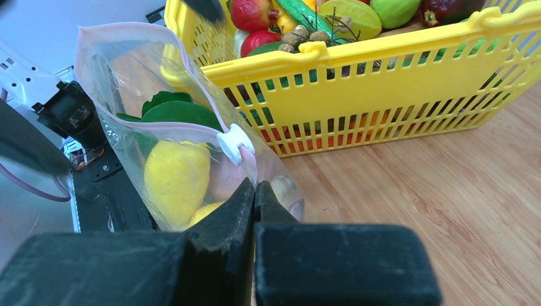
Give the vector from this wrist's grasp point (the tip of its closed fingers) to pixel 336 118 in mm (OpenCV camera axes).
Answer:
(97, -62, 212)

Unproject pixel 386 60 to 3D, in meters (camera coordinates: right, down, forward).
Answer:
(0.117, -0.089, 0.267)

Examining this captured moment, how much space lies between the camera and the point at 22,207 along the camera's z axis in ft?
1.70

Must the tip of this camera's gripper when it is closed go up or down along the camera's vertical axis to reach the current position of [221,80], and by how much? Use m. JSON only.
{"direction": "up", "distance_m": 0.086}

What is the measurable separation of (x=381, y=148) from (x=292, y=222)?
40.2cm

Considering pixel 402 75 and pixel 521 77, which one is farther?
pixel 521 77

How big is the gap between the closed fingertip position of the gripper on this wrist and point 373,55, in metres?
0.18

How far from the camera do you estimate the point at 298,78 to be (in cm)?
29.3

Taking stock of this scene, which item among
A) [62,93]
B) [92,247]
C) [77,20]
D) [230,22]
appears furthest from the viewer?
[77,20]

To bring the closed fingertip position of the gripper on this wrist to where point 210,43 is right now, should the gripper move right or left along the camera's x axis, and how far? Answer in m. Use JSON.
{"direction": "left", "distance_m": 0.077}

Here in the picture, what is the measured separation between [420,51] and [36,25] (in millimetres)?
812

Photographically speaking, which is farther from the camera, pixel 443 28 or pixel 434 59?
pixel 434 59

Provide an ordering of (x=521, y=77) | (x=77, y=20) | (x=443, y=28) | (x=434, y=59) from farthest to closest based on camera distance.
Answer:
(x=77, y=20)
(x=521, y=77)
(x=434, y=59)
(x=443, y=28)

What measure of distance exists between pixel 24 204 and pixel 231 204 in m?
0.62

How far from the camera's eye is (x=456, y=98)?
1.123 ft

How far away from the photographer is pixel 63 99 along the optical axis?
44.5 cm

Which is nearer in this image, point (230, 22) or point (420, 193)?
point (420, 193)

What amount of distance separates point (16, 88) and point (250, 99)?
1.188 ft

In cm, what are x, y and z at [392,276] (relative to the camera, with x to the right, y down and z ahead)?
(1.4, 1.4, 3.0)

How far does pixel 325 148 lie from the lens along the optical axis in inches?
17.52

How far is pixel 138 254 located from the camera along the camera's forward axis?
0.105 feet

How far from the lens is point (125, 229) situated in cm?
45.5

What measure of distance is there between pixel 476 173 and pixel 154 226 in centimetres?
50.9

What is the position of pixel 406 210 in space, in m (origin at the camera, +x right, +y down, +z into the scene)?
(0.200, 0.085, 0.393)

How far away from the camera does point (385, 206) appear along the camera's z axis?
1.316 ft

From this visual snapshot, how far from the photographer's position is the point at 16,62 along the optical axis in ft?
1.27

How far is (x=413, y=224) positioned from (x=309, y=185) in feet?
0.51
